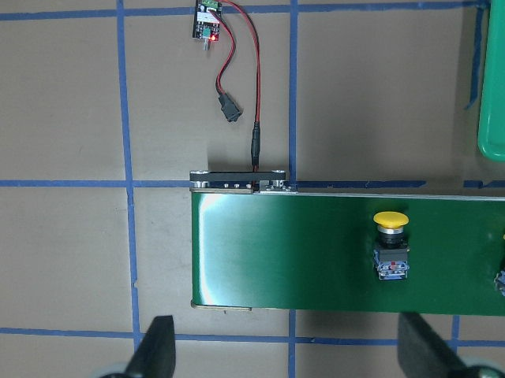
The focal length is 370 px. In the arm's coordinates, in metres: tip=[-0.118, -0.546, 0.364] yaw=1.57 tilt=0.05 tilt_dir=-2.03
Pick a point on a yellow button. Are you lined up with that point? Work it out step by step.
Yellow button: at (390, 220)
Spot straight below the gripper: (278, 214)
Gap right in the picture ≈ 0.133 m
Gap up in the picture ≈ -0.006 m
Picture right, in the arm's axes = (cos(yaw), sin(yaw)) = (cos(1.57), sin(1.57)) = (0.001, 1.000)
Picture up, in the arm's axes = (-sin(yaw), cos(yaw)) = (-1.000, 0.001)
Move = gap right × picture right + gap up × picture up = 0.133 × (0.001, 1.000) + (-0.006) × (-1.000, 0.001) = (0.006, 0.133) m
Goal = tip + move = (-0.118, -0.546) + (0.006, 0.133) = (-0.112, -0.413) m
Length of the move = √(0.006² + 0.133²) = 0.133 m
Lined up (within 0.02 m)? 0.133 ≥ 0.02, so no
